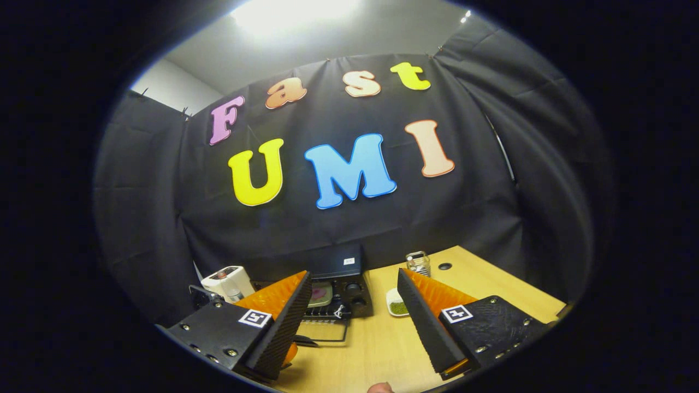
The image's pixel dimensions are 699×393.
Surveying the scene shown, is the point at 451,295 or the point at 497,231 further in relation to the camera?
the point at 497,231

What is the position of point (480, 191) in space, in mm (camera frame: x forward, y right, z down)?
(658, 610, -51)

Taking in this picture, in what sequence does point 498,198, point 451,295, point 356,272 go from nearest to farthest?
point 451,295, point 356,272, point 498,198

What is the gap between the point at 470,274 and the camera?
435 mm

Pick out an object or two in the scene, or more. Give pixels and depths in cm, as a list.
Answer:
- oven (338, 290): 38.3 cm

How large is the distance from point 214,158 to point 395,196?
0.951 meters

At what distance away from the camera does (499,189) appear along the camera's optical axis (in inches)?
25.02

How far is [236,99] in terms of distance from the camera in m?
0.699

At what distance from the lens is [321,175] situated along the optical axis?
689 millimetres

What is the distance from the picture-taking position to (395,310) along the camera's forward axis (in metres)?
0.384

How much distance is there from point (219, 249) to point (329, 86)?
3.667 feet

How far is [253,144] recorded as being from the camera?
70.3cm

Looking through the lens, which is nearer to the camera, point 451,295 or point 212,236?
point 451,295

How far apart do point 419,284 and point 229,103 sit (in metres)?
1.228

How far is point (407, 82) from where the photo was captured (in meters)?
0.671

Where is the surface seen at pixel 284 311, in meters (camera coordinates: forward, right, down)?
(0.076, -0.038, 0.072)

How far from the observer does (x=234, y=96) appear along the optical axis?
2.289 ft

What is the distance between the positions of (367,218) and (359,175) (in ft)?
0.647
